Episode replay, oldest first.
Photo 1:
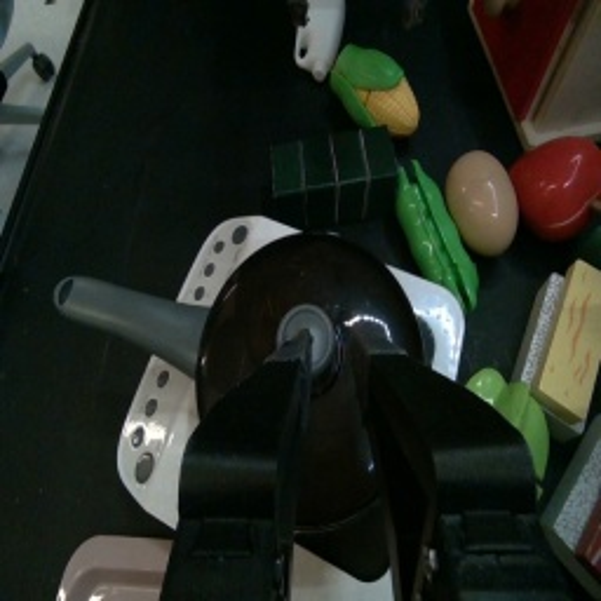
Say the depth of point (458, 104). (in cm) 32.4
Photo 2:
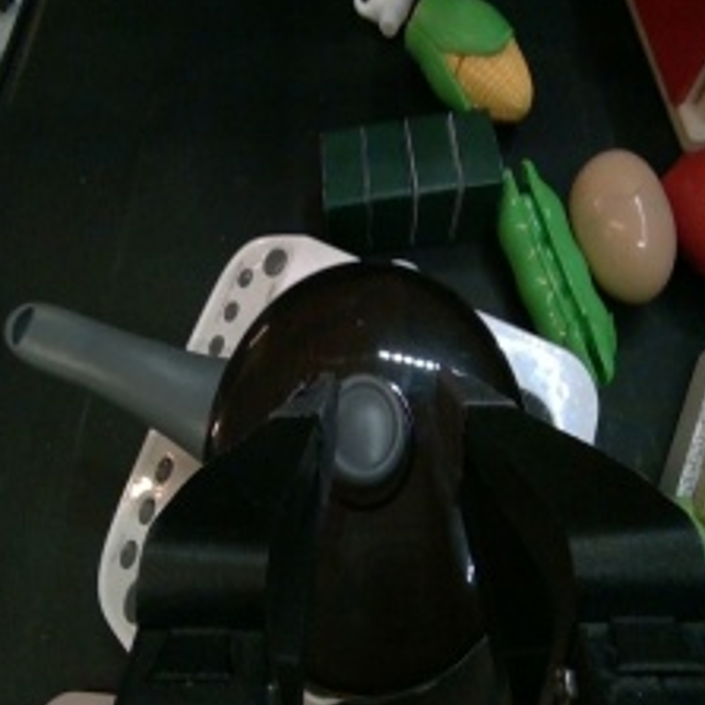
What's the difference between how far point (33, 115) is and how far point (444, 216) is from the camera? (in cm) 6.0
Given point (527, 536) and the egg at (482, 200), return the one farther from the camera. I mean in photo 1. egg at (482, 200)
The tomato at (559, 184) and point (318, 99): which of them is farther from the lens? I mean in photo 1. point (318, 99)
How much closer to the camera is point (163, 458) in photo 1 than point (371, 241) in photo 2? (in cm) 5.9
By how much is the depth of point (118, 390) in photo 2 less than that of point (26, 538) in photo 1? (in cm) 3.6
